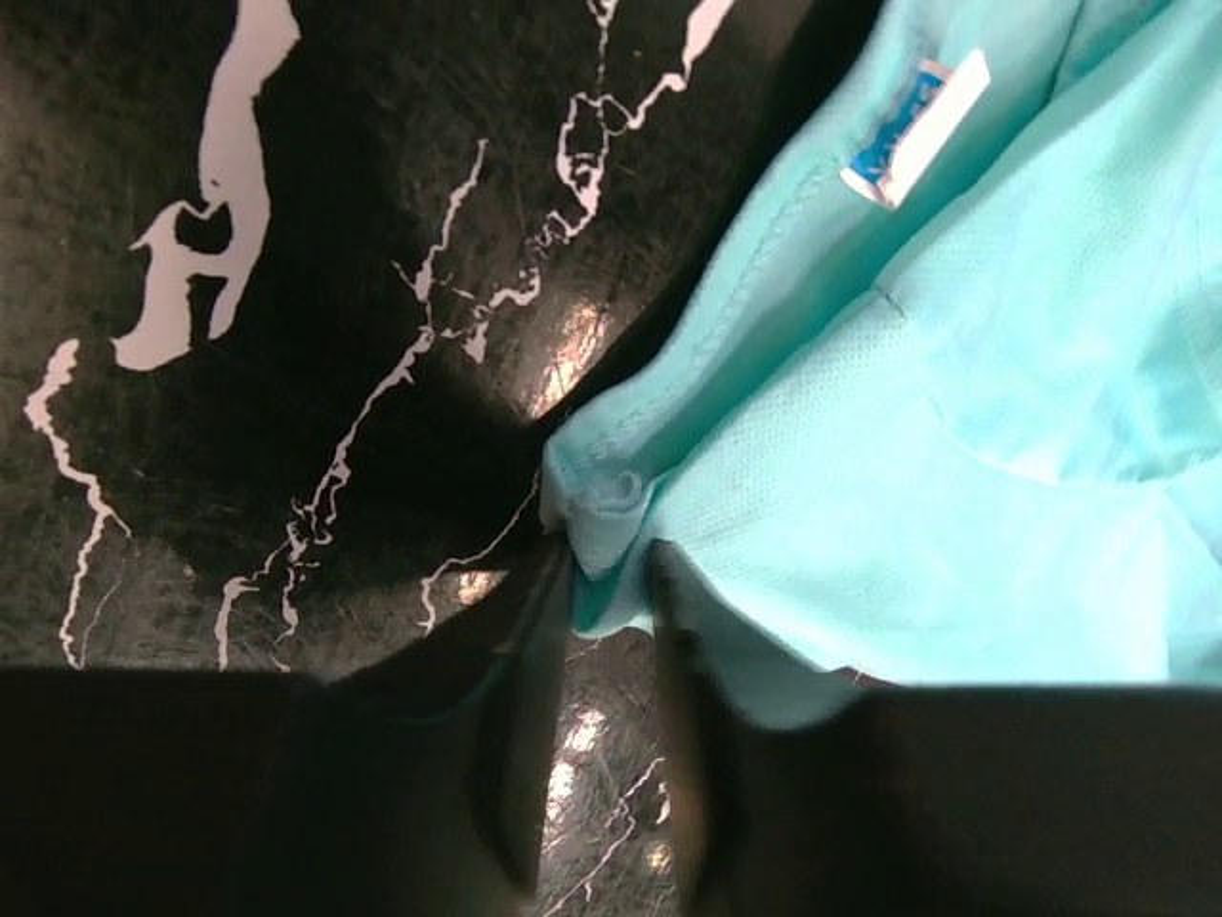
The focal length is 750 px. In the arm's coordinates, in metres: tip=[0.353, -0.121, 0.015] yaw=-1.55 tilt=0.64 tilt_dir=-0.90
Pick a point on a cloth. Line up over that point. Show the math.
Cloth: pixel (923, 428)
Where the gripper would land: (604, 562)
Error right in the image ≈ 0.089 m
Error up in the image ≈ 0.010 m
Image right, in the arm's axes = (cos(yaw), sin(yaw)) = (cos(-1.55), sin(-1.55)) = (0.021, -1.000)
Image up, in the arm's axes = (-sin(yaw), cos(yaw)) = (1.000, 0.021)
Move = error right × image right + error up × image up = 0.089 × (0.021, -1.000) + 0.010 × (1.000, 0.021) = (0.012, -0.089) m
Target = tip + move = (0.353, -0.121) + (0.012, -0.089) = (0.365, -0.210) m
Distance to move = √(0.012² + (-0.089)²) = 0.090 m
Lined up before moving (within 0.02 m)? 0.090 ≥ 0.02, so no
